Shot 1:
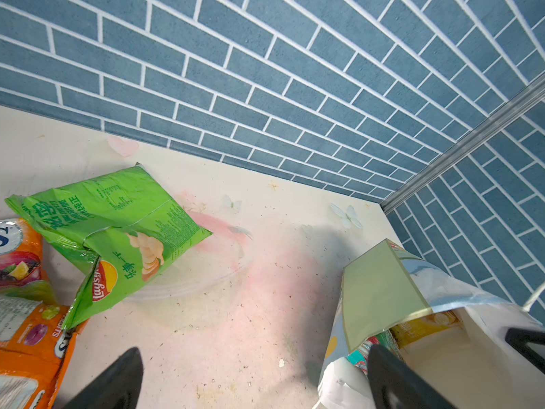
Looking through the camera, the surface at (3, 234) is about 22.7 centimeters away.
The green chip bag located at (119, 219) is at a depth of 25.6 centimeters.
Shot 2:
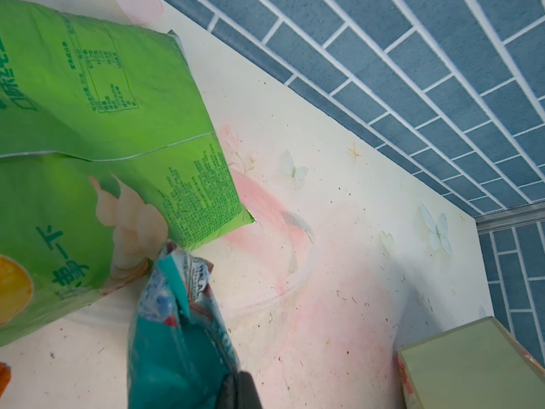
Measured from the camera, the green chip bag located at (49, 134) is 10.6 centimeters away.
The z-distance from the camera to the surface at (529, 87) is 40.9 centimeters.
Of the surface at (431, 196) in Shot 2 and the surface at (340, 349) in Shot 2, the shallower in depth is the surface at (340, 349) in Shot 2.
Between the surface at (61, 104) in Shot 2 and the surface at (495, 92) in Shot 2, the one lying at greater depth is the surface at (495, 92) in Shot 2.
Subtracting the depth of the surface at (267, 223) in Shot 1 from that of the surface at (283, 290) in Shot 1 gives -8.1 centimeters.
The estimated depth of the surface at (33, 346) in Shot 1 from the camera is 16.5 centimeters.
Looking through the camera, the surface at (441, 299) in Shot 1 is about 23.8 centimeters away.
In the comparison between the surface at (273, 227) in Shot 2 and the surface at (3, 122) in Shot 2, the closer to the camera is the surface at (3, 122) in Shot 2.
